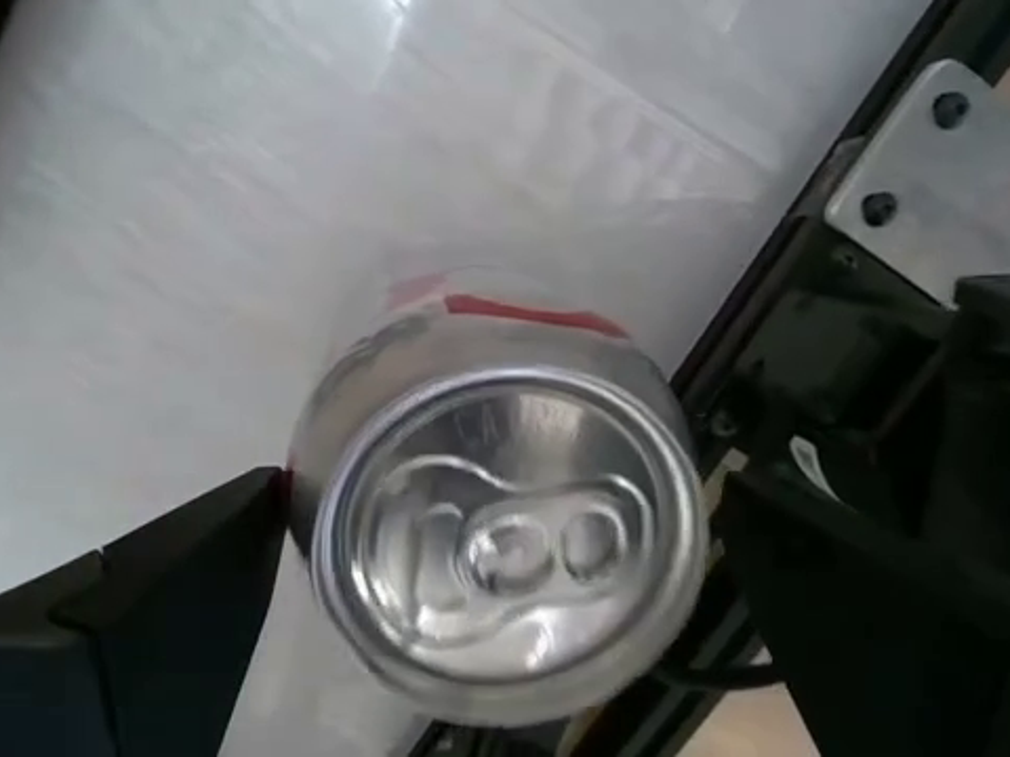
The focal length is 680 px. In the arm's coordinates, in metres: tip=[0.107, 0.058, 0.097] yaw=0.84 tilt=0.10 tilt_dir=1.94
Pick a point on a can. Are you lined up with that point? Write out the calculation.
Can: pixel (499, 518)
Where the gripper would land: (502, 500)
Gap right in the image ≈ -0.003 m
Gap up in the image ≈ 0.007 m, after correcting for the viewing angle (in raw pixels, the point is below the landing spot)
Image right, in the arm's axes = (cos(yaw), sin(yaw)) = (cos(0.84), sin(0.84)) = (0.667, 0.745)
Image up, in the arm's axes = (-sin(yaw), cos(yaw)) = (-0.745, 0.667)
Move = gap right × image right + gap up × image up = -0.003 × (0.667, 0.745) + 0.007 × (-0.745, 0.667) = (-0.007, 0.002) m
Target = tip + move = (0.107, 0.058) + (-0.007, 0.002) = (0.100, 0.060) m
Distance to move = √((-0.007)² + 0.002²) = 0.007 m
Lined up (within 0.02 m)? 0.007 < 0.02, so yes
